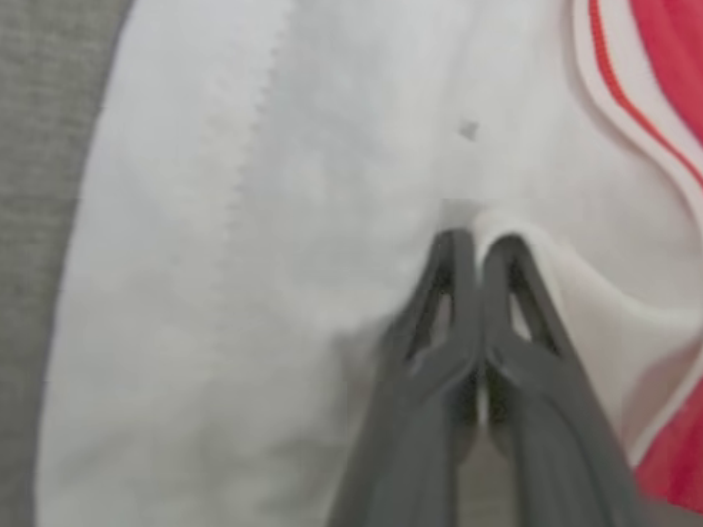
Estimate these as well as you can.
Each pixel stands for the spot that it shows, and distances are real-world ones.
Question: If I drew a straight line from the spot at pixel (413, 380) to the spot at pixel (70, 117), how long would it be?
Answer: Approx. 5 cm.

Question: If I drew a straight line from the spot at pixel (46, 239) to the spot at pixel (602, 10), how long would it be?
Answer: Approx. 10 cm.

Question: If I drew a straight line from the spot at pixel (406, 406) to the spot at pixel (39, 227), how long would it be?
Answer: Approx. 5 cm.

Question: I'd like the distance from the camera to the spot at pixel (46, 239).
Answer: Approx. 9 cm.

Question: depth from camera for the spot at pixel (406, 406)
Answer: Approx. 7 cm.

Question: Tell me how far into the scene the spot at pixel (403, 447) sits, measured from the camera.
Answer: Approx. 7 cm.

